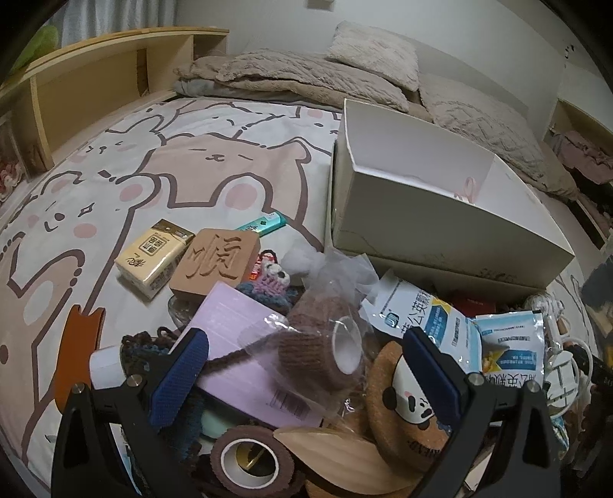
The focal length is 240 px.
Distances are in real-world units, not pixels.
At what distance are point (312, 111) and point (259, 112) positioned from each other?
0.487ft

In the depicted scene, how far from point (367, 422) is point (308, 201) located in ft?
0.862

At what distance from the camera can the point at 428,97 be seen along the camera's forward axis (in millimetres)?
669

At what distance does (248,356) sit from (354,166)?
128mm

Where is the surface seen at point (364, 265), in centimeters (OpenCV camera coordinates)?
(4.0, 0.2, 15.3)

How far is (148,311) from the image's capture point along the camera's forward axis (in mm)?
169

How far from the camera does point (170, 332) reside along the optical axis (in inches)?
6.19

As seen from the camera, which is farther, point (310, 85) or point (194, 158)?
point (310, 85)

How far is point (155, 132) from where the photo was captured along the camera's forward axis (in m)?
0.401

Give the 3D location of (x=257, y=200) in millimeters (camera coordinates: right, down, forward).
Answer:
(-60, -80, 292)

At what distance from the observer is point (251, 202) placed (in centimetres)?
28.8

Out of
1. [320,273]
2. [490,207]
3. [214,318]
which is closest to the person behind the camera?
[214,318]

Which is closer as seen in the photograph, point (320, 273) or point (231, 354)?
point (231, 354)

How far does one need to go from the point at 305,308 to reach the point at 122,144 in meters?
0.543

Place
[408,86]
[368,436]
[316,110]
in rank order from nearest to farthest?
[368,436]
[316,110]
[408,86]

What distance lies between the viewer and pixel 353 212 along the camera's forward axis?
0.153 metres

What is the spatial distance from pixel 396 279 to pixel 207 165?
1.078 feet

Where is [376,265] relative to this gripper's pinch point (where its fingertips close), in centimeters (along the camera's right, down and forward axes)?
(5.8, -3.2, 5.2)

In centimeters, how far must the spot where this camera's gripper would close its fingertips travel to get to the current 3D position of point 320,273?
4.0

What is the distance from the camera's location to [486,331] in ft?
0.453

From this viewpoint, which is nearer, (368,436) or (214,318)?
(368,436)

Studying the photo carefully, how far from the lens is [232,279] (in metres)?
0.170

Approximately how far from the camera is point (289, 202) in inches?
11.69

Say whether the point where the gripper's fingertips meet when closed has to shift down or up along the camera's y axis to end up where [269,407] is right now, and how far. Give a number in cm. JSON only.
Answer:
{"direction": "down", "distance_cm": 4.2}

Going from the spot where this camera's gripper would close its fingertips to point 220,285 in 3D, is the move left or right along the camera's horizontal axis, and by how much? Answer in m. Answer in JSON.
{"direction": "left", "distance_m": 0.052}

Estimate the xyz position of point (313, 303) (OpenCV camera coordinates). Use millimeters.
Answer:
(5, 19, 110)

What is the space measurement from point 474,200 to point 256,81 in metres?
0.714
